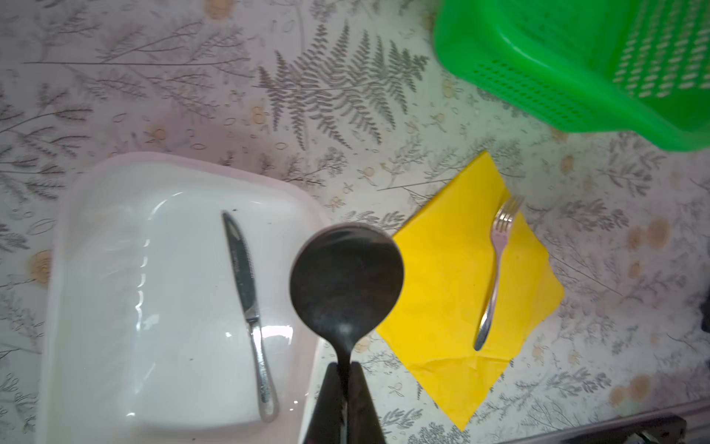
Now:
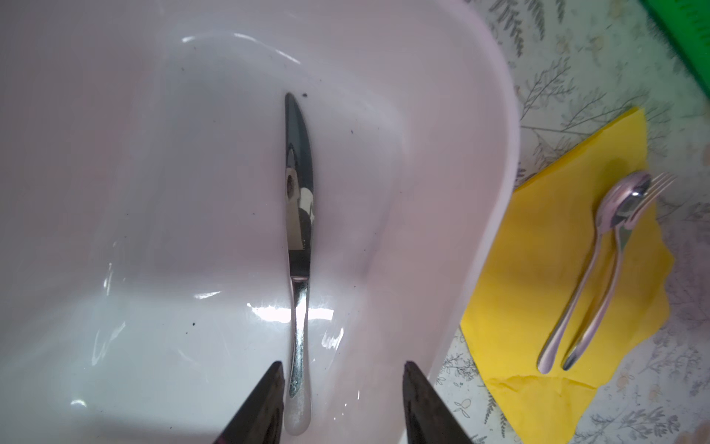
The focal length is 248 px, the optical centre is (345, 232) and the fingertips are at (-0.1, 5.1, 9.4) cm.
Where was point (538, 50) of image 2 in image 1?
[393, 136]
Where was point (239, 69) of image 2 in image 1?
[191, 207]
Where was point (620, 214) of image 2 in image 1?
[493, 228]
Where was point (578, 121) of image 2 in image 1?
[439, 172]
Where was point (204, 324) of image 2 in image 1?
[200, 354]
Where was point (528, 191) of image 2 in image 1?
[410, 229]
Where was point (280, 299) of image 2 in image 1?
[242, 331]
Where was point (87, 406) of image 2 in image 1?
[136, 416]
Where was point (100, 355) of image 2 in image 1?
[140, 386]
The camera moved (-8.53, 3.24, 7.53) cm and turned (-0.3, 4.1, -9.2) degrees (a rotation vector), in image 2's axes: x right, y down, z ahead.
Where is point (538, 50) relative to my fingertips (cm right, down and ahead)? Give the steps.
Same point in image 1: (393, 136)
Lens distortion: small
With the camera's turn undone = (393, 136) rotated by (0.3, -4.1, 9.2) degrees = (390, 143)
Disparity in x = 390 - 538 = -148 px
Pixels from centre = 390 - 345 = 45 px
Depth = (focal length * move right - pixels from centre * move ahead) / disparity = (248 * (-8.53) - 45 * 7.53) / (-148) = (-2115.44 - 338.85) / (-148) = -2454.29 / (-148) = 16.6 cm
Right of the camera ~ 13.0 cm
Down from the camera ~ -11.4 cm
From the fingertips = (right, down, depth) - fingertips = (13.0, -11.4, 16.6) - (-0.1, 5.1, 9.4) = (13.1, -16.5, 7.2) cm
Would the fingertips close on that exact spot? no
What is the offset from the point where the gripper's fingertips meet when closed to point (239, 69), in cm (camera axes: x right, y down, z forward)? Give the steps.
Same point in image 1: (191, 207)
Lens distortion: small, but non-square pixels can throw off triangulation
Depth by eye ~ 12.3 cm
Right of the camera ~ -5.2 cm
Down from the camera ~ -7.5 cm
From the fingertips = (right, down, depth) - fingertips = (-5.2, -7.5, 12.3) - (-0.1, 5.1, 9.4) = (-5.1, -12.6, 2.9) cm
Would the fingertips close on that exact spot? no
